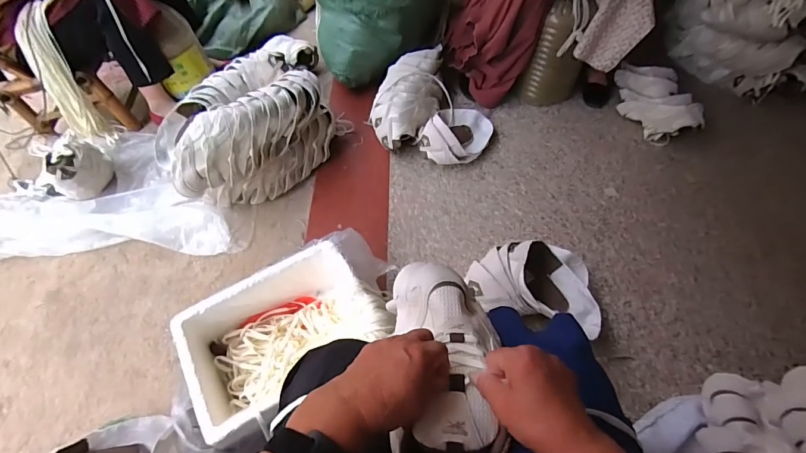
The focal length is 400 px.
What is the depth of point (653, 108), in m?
1.22
